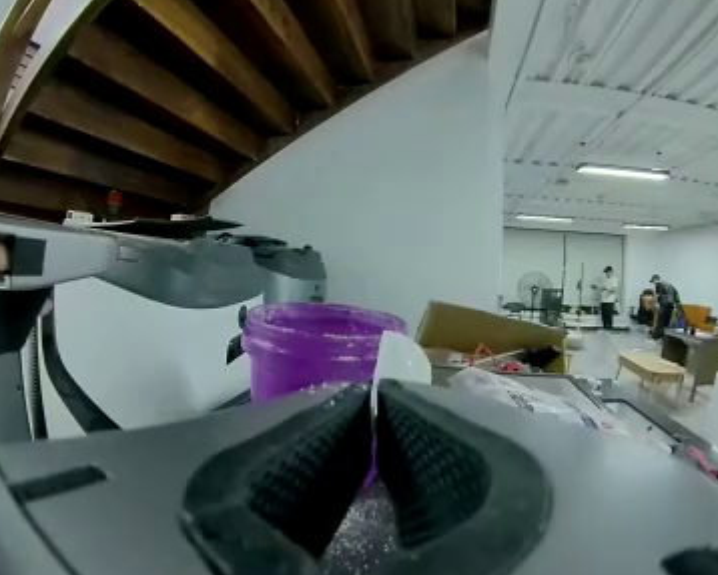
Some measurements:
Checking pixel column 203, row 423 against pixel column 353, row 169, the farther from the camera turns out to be pixel column 353, row 169.
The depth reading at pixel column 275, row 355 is 0.256 m.
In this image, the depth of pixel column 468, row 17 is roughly 1.263 m.
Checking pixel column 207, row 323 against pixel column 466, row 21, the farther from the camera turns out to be pixel column 466, row 21.
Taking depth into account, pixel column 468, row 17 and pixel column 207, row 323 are 1.995 m apart.
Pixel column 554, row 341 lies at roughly 1.037 m from the camera.
